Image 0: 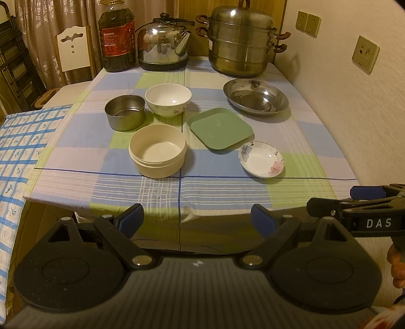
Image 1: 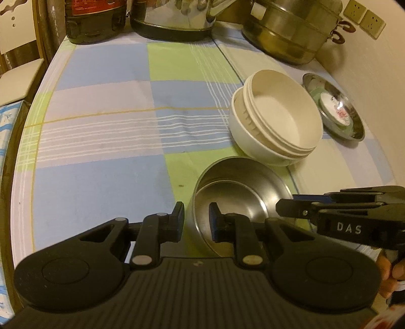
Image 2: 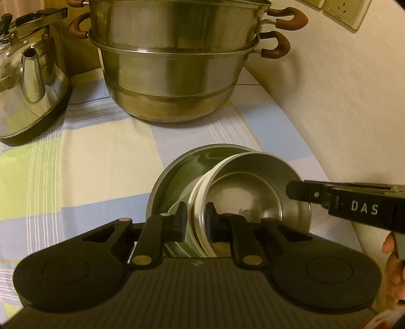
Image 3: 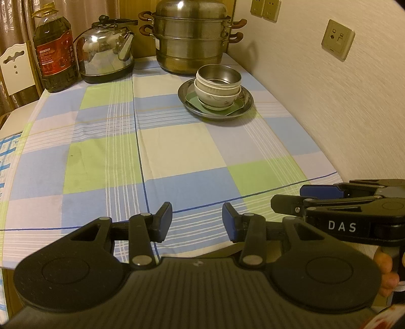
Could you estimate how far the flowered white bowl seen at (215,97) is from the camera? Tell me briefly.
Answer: Looks like 17.4 in.
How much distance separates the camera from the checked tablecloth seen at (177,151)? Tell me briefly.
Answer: Its depth is about 16.0 in.
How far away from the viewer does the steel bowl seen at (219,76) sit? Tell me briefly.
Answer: Approximately 18.9 in.
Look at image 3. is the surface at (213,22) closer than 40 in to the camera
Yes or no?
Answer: Yes
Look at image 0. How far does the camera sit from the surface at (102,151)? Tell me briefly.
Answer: About 16.1 in from the camera.
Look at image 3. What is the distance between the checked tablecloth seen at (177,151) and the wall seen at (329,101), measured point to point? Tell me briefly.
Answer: Approximately 16.3 in.
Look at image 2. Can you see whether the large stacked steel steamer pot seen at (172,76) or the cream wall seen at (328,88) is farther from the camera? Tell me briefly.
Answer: I think the cream wall.
